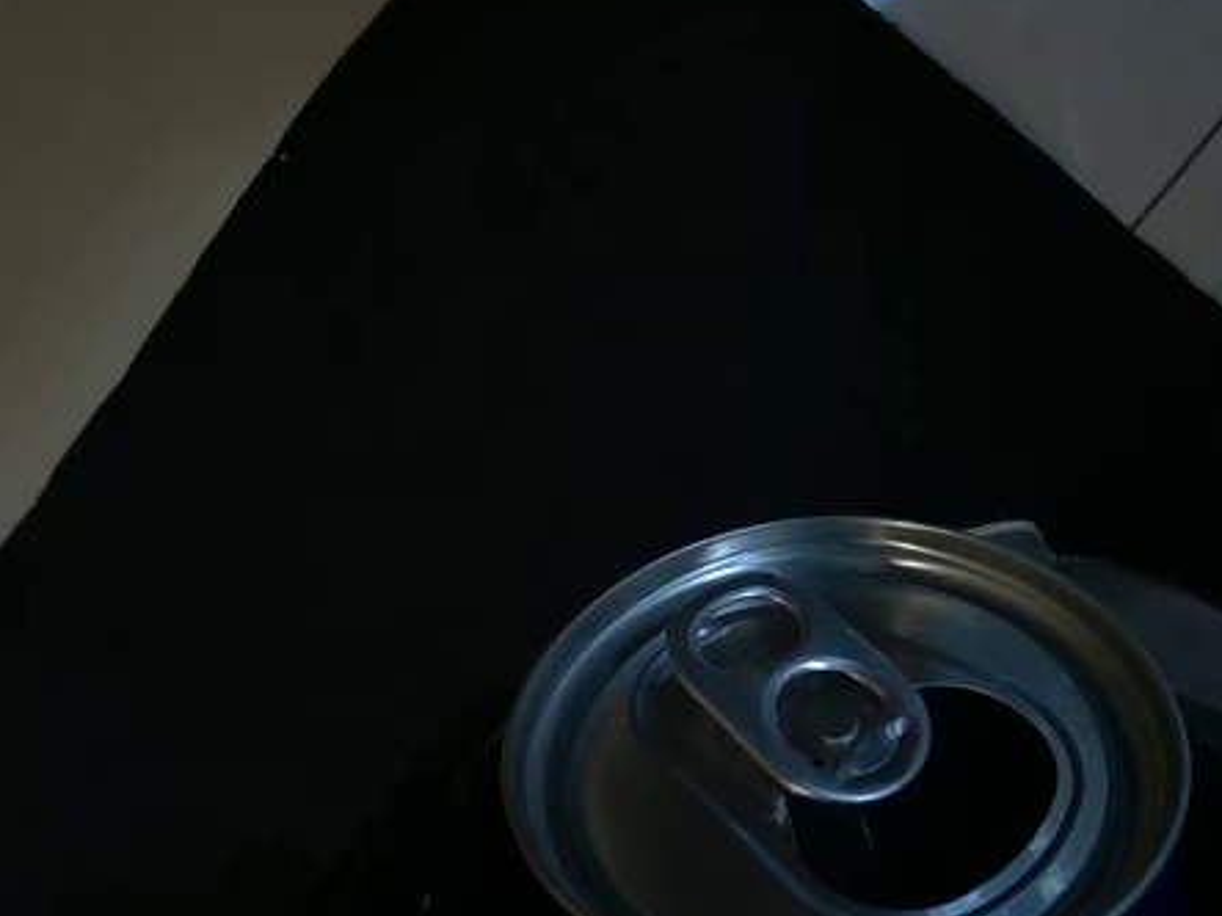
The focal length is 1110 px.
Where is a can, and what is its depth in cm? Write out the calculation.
Location: (848, 776)
Edge pixels: (538, 879), (1178, 884)
Apparent size = √((1178 - 538)² + (884 - 879)²) = 640 px
True size ≈ 4.3 cm
Distance = focal length · true size / apparent size = 1110 · 4.3 / 640 = 7.5 cm
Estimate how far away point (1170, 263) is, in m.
0.58
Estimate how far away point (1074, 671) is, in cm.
8.5
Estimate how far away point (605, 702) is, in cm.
8.5
